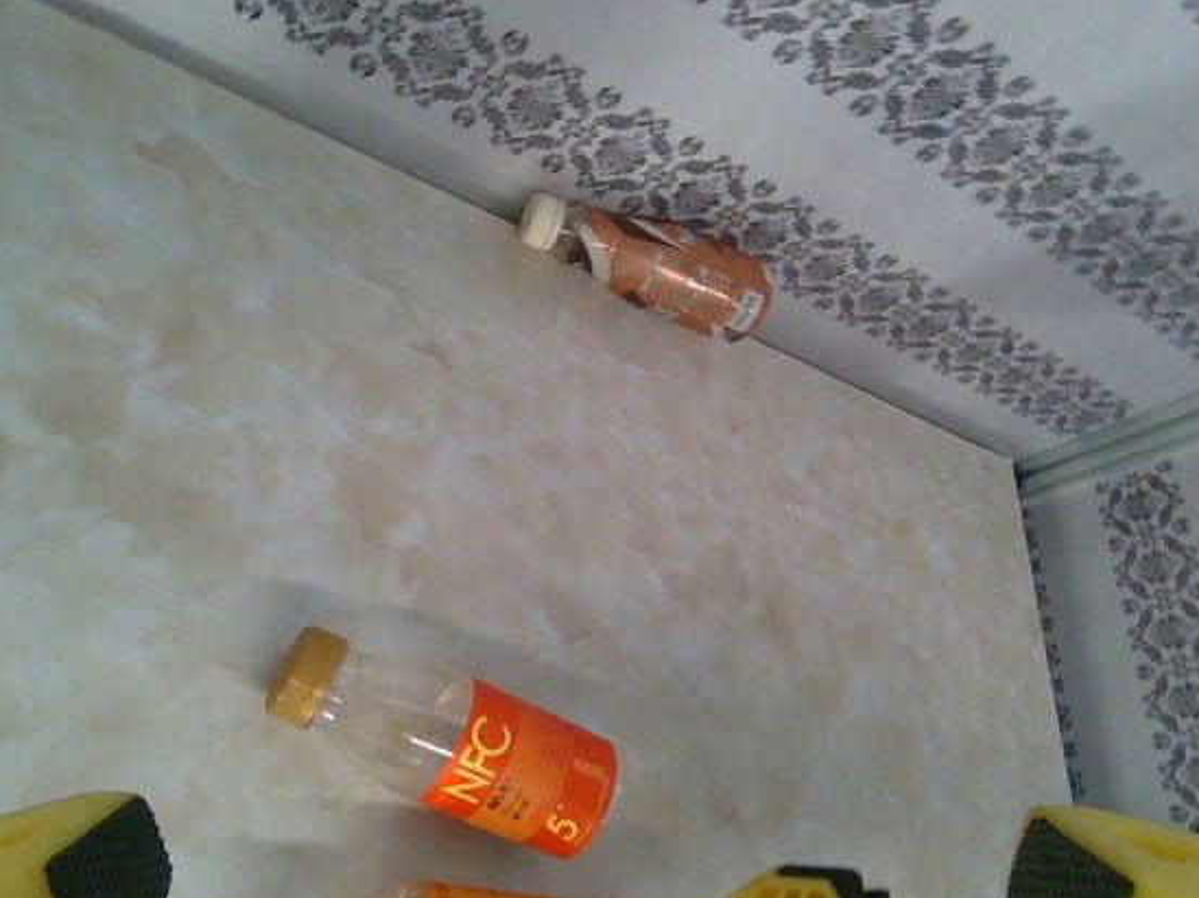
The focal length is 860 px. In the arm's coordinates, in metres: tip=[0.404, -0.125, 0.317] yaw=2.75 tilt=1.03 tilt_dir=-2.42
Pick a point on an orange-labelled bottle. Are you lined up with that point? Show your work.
Orange-labelled bottle: pixel (440, 735)
Where the gripper would land if it went straight down: (106, 886)
Offset right in the image ≈ 0.104 m
Offset up in the image ≈ 0.060 m
Image right, in the arm's axes = (cos(yaw), sin(yaw)) = (cos(2.75), sin(2.75)) = (-0.924, 0.382)
Image up, in the arm's axes = (-sin(yaw), cos(yaw)) = (-0.382, -0.924)
Move = offset right · image right + offset up · image up = 0.104 · (-0.924, 0.382) + 0.060 · (-0.382, -0.924) = (-0.119, -0.016) m
New position = tip + move = (0.404, -0.125) + (-0.119, -0.016) = (0.285, -0.141) m
Length of the move = √((-0.119)² + (-0.016)²) = 0.120 m
Lined up (within 0.02 m)? 0.120 ≥ 0.02, so no
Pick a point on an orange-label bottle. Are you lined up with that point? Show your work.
Orange-label bottle: pixel (531, 778)
Where the gripper would land if it went straight down: (106, 886)
Offset right in the image ≈ 0.144 m
Offset up in the image ≈ 0.045 m
Image right, in the arm's axes = (cos(yaw), sin(yaw)) = (cos(2.75), sin(2.75)) = (-0.924, 0.382)
Image up, in the arm's axes = (-sin(yaw), cos(yaw)) = (-0.382, -0.924)
Move = offset right · image right + offset up · image up = 0.144 · (-0.924, 0.382) + 0.045 · (-0.382, -0.924) = (-0.150, 0.013) m
New position = tip + move = (0.404, -0.125) + (-0.150, 0.013) = (0.254, -0.112) m
Length of the move = √((-0.150)² + 0.013²) = 0.151 m
Lined up (within 0.02 m)? 0.151 ≥ 0.02, so no
